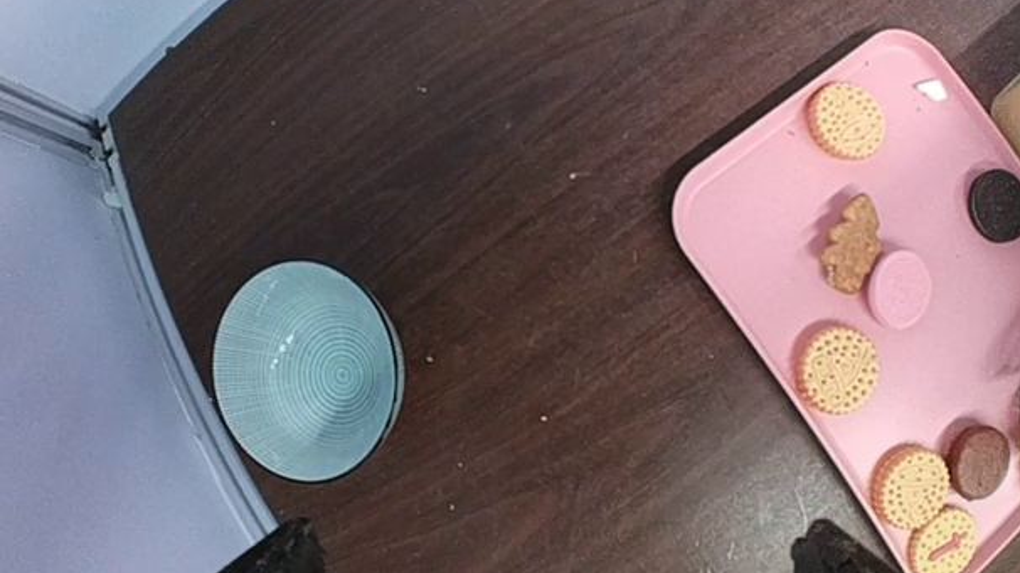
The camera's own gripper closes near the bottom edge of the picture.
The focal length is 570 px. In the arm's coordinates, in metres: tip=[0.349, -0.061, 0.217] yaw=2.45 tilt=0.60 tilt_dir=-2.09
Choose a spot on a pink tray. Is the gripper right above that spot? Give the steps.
Pink tray: at (758, 208)
Going straight down, the gripper lands at: (605, 428)
Offset right in the image ≈ 0.087 m
Offset up in the image ≈ 0.119 m
Image right, in the arm's axes = (cos(yaw), sin(yaw)) = (cos(2.45), sin(2.45)) = (-0.770, 0.638)
Image up, in the arm's axes = (-sin(yaw), cos(yaw)) = (-0.638, -0.770)
Move = offset right × image right + offset up × image up = 0.087 × (-0.770, 0.638) + 0.119 × (-0.638, -0.770) = (-0.143, -0.036) m
Target = tip + move = (0.349, -0.061) + (-0.143, -0.036) = (0.206, -0.097) m
Length of the move = √((-0.143)² + (-0.036)²) = 0.147 m
Lined up (within 0.02 m)? 0.147 ≥ 0.02, so no
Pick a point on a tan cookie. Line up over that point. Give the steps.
Tan cookie: at (847, 122)
Going straight down, the gripper lands at: (605, 428)
Offset right in the image ≈ 0.144 m
Offset up in the image ≈ 0.168 m
Image right, in the arm's axes = (cos(yaw), sin(yaw)) = (cos(2.45), sin(2.45)) = (-0.770, 0.638)
Image up, in the arm's axes = (-sin(yaw), cos(yaw)) = (-0.638, -0.770)
Move = offset right × image right + offset up × image up = 0.144 × (-0.770, 0.638) + 0.168 × (-0.638, -0.770) = (-0.218, -0.037) m
Target = tip + move = (0.349, -0.061) + (-0.218, -0.037) = (0.131, -0.098) m
Length of the move = √((-0.218)² + (-0.037)²) = 0.221 m
Lined up already (within 0.02 m)? 0.221 ≥ 0.02, so no
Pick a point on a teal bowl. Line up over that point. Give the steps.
Teal bowl: at (308, 359)
Going straight down, the gripper lands at: (605, 428)
Offset right in the image ≈ -0.160 m
Offset up in the image ≈ 0.034 m
Image right, in the arm's axes = (cos(yaw), sin(yaw)) = (cos(2.45), sin(2.45)) = (-0.770, 0.638)
Image up, in the arm's axes = (-sin(yaw), cos(yaw)) = (-0.638, -0.770)
Move = offset right × image right + offset up × image up = -0.160 × (-0.770, 0.638) + 0.034 × (-0.638, -0.770) = (0.102, -0.128) m
Target = tip + move = (0.349, -0.061) + (0.102, -0.128) = (0.451, -0.189) m
Length of the move = √(0.102² + (-0.128)²) = 0.164 m
Lined up already (within 0.02 m)? 0.164 ≥ 0.02, so no
